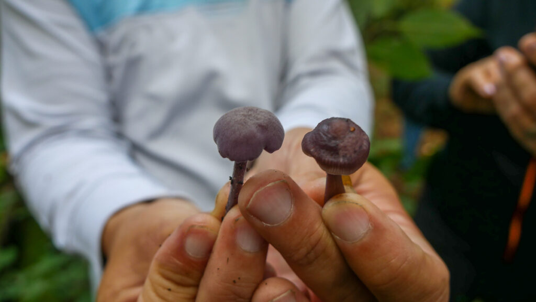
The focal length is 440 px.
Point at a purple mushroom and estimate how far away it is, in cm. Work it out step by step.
Pixel: (246, 141)
Opposite edges: (225, 212), (258, 108)
Span in the image = sqrt((258 - 225)**2 + (212 - 108)**2) = 109 px
Actual span ~ 3.3 cm
Distance from the camera = focal length * actual span / span in the image = 440 * 3.3 / 109 = 13.3 cm
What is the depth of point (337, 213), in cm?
14.0
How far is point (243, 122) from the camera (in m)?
0.132
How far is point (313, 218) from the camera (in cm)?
14.2
